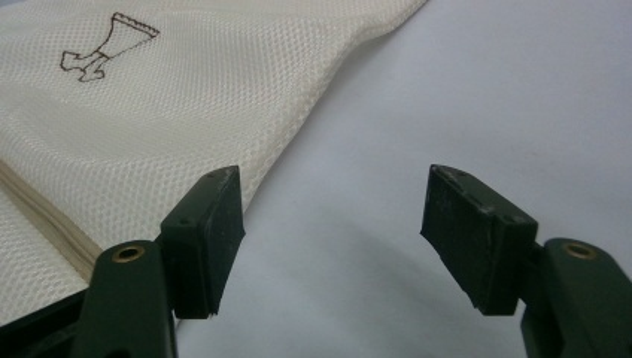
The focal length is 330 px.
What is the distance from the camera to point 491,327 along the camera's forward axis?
114 mm

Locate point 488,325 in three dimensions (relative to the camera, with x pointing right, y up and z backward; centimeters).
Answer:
(6.2, -5.2, -11.5)

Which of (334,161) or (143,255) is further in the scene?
(334,161)

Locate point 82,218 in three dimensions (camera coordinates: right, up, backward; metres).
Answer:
(-0.119, -0.020, -0.165)

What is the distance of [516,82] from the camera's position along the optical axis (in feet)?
0.59

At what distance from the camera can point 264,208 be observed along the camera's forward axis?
0.16 meters

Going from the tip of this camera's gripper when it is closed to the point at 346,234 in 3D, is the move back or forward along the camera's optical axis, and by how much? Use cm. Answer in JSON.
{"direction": "forward", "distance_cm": 3.4}

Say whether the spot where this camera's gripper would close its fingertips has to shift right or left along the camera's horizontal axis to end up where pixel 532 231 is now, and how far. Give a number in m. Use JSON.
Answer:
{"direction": "right", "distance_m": 0.037}

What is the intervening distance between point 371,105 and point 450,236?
0.12 m

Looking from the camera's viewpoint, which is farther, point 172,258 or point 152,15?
point 152,15

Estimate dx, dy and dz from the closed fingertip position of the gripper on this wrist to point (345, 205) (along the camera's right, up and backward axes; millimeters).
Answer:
(5, -6, -43)

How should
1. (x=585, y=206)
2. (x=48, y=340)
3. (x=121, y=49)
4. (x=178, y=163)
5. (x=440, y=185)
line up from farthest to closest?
1. (x=121, y=49)
2. (x=178, y=163)
3. (x=585, y=206)
4. (x=440, y=185)
5. (x=48, y=340)

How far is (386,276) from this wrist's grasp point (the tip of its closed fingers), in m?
0.04

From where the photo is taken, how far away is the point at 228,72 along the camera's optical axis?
217 millimetres

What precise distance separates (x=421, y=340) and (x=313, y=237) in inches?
2.34

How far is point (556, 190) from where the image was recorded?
14.0 centimetres

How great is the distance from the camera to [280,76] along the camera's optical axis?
20.1cm

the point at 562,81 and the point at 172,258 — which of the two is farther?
the point at 562,81

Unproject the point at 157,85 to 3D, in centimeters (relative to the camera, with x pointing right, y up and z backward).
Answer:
(-11.4, 6.7, -23.2)

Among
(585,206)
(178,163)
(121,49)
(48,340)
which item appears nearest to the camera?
(48,340)

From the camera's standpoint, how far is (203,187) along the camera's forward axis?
0.281 ft

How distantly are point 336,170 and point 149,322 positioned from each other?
124 millimetres

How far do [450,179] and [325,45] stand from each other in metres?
0.14

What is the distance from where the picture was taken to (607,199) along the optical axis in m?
0.13

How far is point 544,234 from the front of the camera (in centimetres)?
13.0
